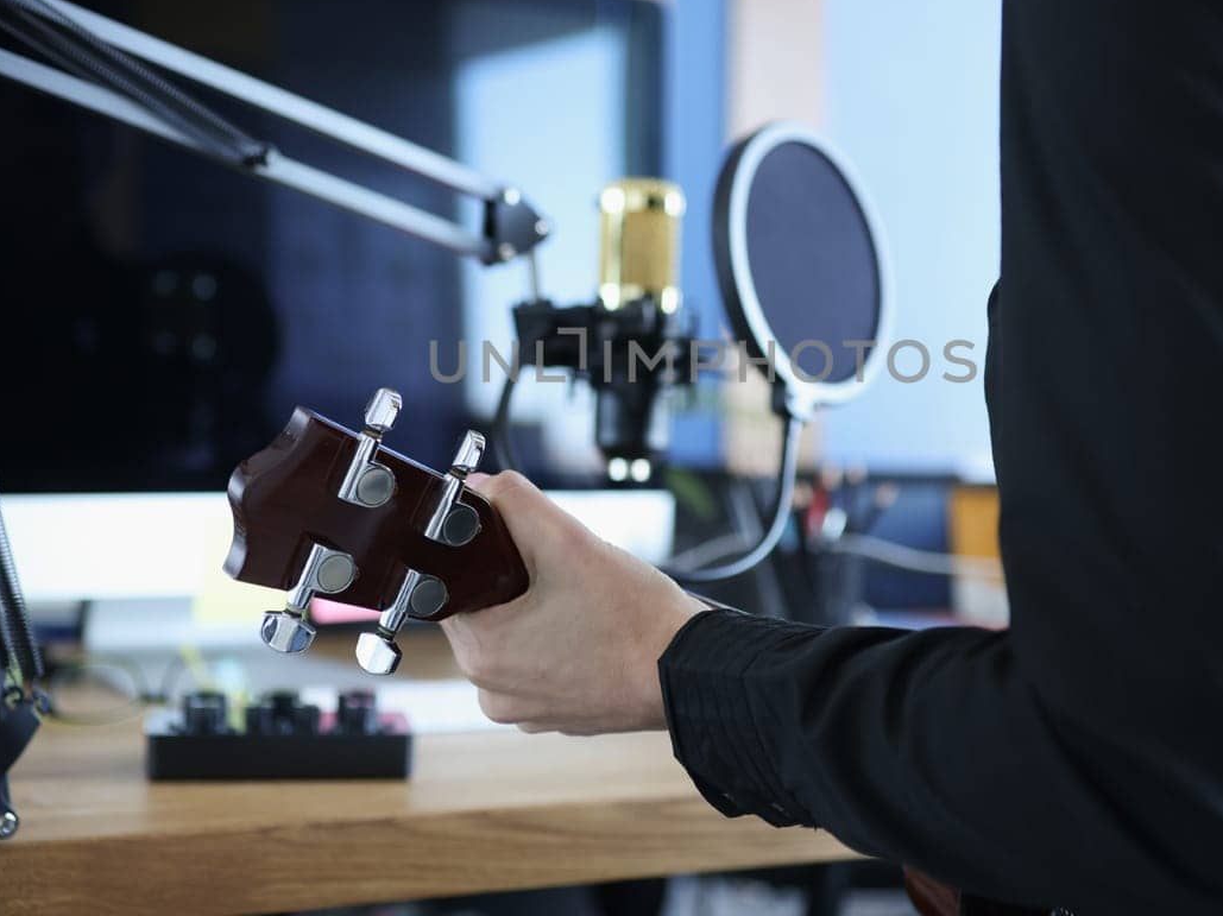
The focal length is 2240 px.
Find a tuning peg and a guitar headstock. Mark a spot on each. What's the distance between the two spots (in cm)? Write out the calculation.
Tuning peg: at (363, 460), depth ≈ 86.0 cm
Guitar headstock: at (365, 531), depth ≈ 87.1 cm
Gap across the image ≈ 2.8 cm
Depth gap = 87.1 − 86.0 = 1.1 cm
Straight-line distance = √(gap across the image² + depth gap²) = √(2.8² + 1.1²) = 3.0 cm
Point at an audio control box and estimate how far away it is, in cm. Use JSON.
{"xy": [277, 740], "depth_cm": 111.5}
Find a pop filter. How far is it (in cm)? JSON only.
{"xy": [799, 294], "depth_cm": 127.5}
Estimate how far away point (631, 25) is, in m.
1.542
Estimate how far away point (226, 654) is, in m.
1.435
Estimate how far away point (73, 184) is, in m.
1.313
